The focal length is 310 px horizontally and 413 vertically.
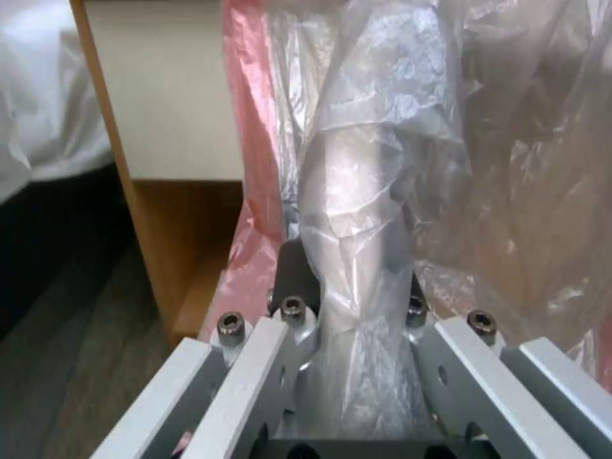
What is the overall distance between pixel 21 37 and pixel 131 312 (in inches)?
15.08

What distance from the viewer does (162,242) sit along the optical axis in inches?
18.12

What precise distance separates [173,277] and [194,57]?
0.283 meters

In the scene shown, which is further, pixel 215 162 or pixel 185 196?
pixel 185 196

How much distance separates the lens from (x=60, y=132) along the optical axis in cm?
35.1

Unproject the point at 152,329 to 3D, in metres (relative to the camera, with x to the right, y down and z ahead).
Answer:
(-0.282, 0.139, 0.570)

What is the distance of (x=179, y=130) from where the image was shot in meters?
0.347

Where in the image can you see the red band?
[248, 159]

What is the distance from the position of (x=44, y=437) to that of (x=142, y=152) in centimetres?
36.1

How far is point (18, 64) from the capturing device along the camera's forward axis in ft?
1.058

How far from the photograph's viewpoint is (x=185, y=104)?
1.094ft

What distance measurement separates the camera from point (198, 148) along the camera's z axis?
356mm

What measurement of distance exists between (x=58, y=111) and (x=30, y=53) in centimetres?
4.9

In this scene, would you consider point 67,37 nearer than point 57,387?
Yes

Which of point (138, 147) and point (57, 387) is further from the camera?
point (57, 387)

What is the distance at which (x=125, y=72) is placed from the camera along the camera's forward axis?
321 mm

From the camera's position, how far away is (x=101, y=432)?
456 millimetres

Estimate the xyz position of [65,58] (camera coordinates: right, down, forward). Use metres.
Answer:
(-0.282, -0.151, 0.363)
